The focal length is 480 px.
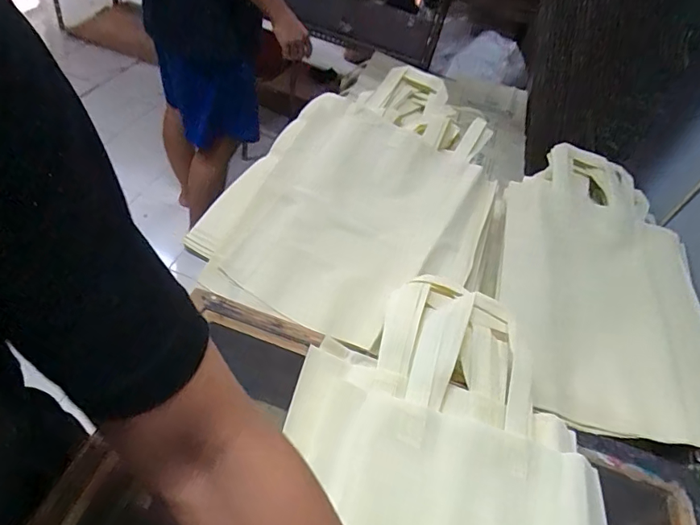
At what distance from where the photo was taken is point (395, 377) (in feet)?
1.66

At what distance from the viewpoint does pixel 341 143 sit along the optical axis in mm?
796

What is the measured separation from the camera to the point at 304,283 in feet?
2.05

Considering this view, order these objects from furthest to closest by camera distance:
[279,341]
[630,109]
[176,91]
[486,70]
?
[486,70] > [176,91] > [630,109] > [279,341]

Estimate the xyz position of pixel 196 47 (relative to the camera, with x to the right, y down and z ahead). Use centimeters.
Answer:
(-45.5, -63.8, 140.8)

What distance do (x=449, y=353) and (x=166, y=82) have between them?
1358 millimetres

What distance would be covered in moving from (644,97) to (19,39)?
3.796 ft

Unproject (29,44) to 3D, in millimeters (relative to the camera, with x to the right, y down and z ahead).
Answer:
(-142, -97, 211)

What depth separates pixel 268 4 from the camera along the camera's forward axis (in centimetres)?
120.3

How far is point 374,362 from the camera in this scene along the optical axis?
520mm

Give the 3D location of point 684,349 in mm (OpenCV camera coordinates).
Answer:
(449, 116, 639)

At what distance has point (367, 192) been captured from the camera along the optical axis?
2.467 ft

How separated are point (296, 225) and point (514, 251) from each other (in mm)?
343

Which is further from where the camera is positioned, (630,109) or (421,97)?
(630,109)

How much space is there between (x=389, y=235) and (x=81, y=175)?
51.6 cm

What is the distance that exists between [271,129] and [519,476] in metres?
2.21

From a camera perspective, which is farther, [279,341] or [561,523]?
[279,341]

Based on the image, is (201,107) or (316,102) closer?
(316,102)

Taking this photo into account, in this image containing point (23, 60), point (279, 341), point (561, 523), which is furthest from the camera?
point (279, 341)

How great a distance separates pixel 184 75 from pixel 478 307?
1.27 metres

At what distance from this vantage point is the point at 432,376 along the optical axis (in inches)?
19.82

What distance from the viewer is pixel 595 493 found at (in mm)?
455

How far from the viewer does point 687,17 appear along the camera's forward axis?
75.6cm
